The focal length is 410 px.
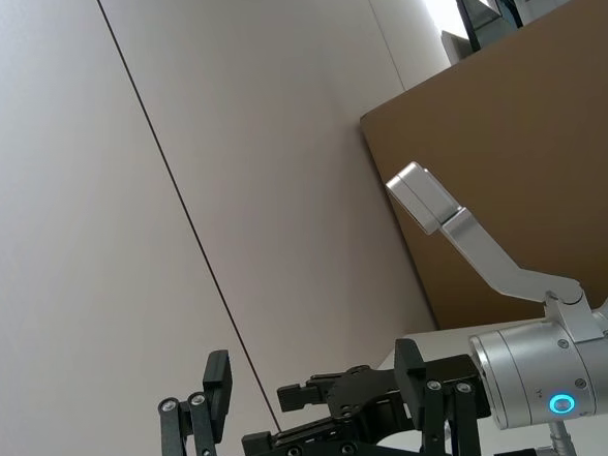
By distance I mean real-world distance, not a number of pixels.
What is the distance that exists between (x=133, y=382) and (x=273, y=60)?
651 millimetres

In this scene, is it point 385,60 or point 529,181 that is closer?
point 529,181

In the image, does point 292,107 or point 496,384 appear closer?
point 496,384

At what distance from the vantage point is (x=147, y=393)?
0.477 meters

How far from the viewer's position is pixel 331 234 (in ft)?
2.707

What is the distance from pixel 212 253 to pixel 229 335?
12.0cm

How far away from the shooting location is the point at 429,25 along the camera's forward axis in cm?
161.8

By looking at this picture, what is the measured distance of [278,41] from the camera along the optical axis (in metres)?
0.863

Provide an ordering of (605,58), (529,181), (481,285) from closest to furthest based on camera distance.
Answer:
(605,58) → (529,181) → (481,285)

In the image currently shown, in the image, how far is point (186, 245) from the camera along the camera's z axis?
0.572 meters

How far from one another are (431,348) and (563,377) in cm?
64.1

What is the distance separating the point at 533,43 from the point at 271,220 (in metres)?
0.591

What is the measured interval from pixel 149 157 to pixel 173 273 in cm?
16.5

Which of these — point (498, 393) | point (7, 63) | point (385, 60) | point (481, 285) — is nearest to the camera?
point (498, 393)

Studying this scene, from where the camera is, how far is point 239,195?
2.194 ft

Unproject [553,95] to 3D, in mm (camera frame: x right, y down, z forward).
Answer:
(468, -248, 764)

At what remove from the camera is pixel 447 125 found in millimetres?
889

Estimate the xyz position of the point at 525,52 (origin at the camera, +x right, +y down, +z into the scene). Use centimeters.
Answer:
(42.1, -33.4, 77.2)

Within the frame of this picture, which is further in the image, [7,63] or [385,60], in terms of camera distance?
[385,60]

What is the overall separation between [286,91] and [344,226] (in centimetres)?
30.7

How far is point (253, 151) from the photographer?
720 mm

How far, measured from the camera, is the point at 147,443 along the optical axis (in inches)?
18.21

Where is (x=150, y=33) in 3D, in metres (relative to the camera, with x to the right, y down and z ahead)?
(-0.236, -0.298, 0.613)
